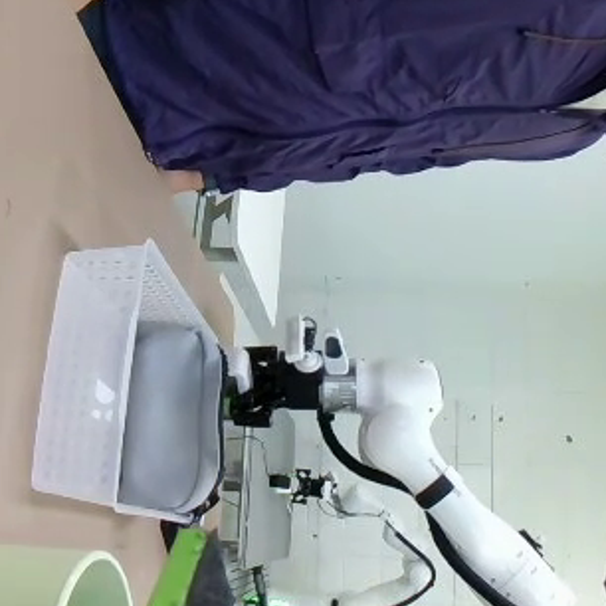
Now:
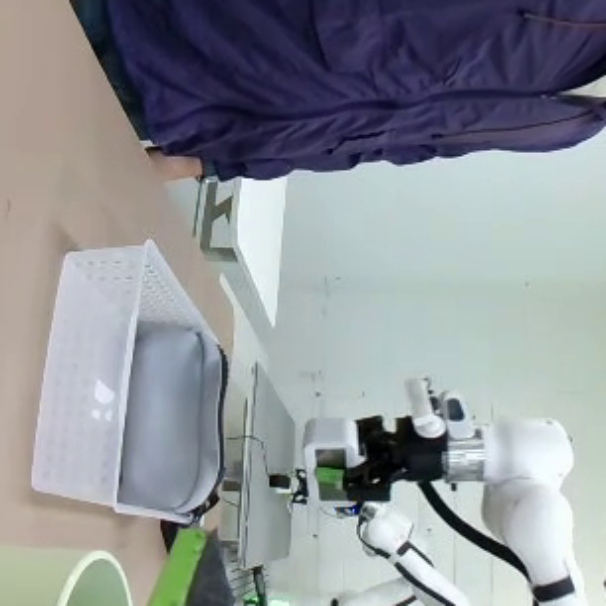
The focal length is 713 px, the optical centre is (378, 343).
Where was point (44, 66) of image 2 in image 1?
[47, 93]
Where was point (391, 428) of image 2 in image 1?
moved
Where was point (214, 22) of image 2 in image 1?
[214, 43]
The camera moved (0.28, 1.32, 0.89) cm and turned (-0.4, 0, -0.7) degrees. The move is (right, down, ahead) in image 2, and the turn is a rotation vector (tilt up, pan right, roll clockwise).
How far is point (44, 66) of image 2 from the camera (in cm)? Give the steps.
Match in image 1: (47, 93)
Lens distortion: too large to triangulate
Depth by eye ≈ 48.8 cm
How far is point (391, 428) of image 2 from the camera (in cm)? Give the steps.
Match in image 1: it moved, so can't triangulate
Depth by eye ≈ 92.2 cm
